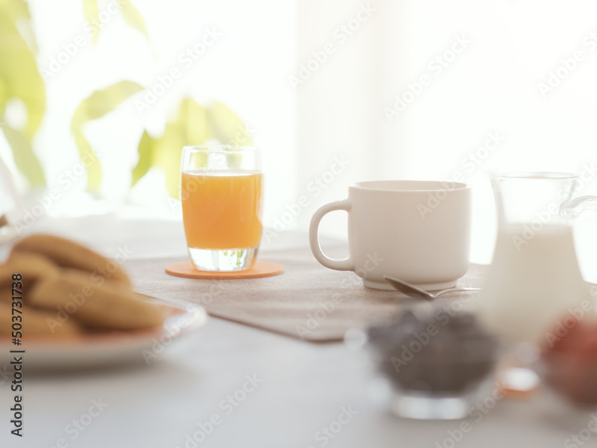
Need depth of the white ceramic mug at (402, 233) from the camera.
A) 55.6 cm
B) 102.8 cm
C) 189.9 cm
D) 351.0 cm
B
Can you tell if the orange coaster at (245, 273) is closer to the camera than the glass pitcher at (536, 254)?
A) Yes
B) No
B
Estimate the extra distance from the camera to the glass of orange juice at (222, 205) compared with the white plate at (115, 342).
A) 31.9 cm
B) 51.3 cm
A
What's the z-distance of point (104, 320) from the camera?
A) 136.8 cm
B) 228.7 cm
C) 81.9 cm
C
